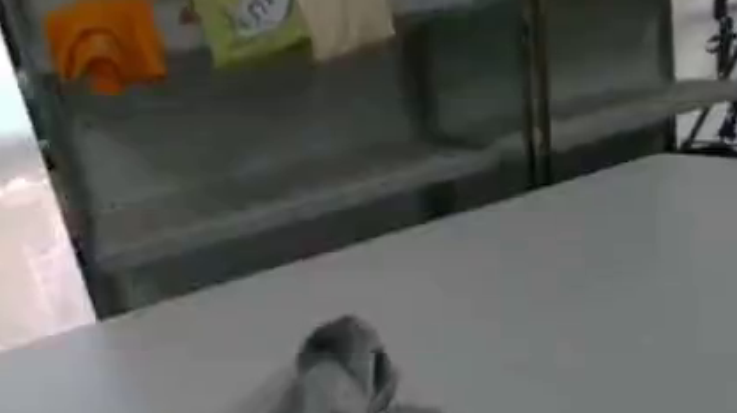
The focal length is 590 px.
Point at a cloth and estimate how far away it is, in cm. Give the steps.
Pixel: (105, 37)
Edge pixels: (54, 58), (158, 30)
Span in pixels = sqrt((158 - 54)^2 + (58 - 30)^2) = 108 px
True span ≈ 18.0 cm
Distance = focal length * true span / span in pixels = 590 * 18.0 / 108 = 98.3 cm
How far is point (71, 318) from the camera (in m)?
1.647
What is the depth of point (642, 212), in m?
0.628
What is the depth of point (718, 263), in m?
0.477
